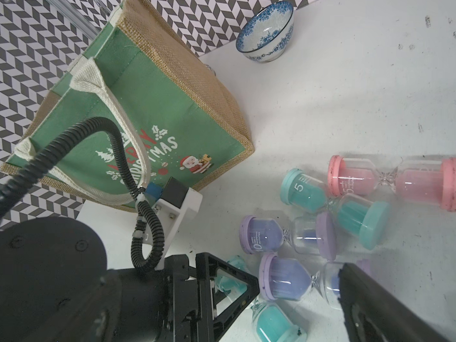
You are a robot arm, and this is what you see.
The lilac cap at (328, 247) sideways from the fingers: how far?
10.8 cm to the right.
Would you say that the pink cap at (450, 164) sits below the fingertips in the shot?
No.
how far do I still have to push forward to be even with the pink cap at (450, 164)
10.0 cm.
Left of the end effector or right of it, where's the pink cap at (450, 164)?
Right.
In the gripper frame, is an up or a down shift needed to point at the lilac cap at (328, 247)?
Down.
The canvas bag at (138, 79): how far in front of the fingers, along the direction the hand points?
19.2 cm.
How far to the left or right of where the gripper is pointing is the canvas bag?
9.0 cm to the left.
